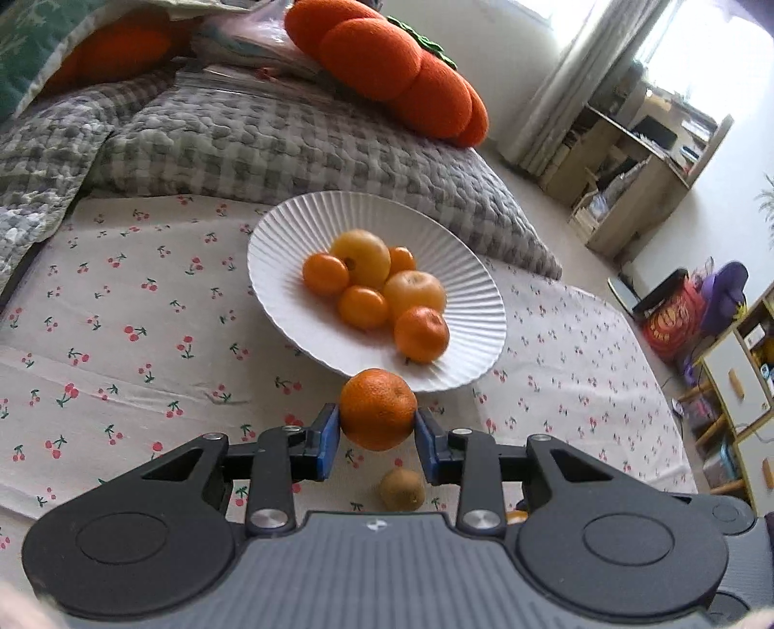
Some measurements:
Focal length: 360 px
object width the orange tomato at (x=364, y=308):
3.7 centimeters
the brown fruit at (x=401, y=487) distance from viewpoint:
19.4 centimeters
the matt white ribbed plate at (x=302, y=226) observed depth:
29.1 centimeters
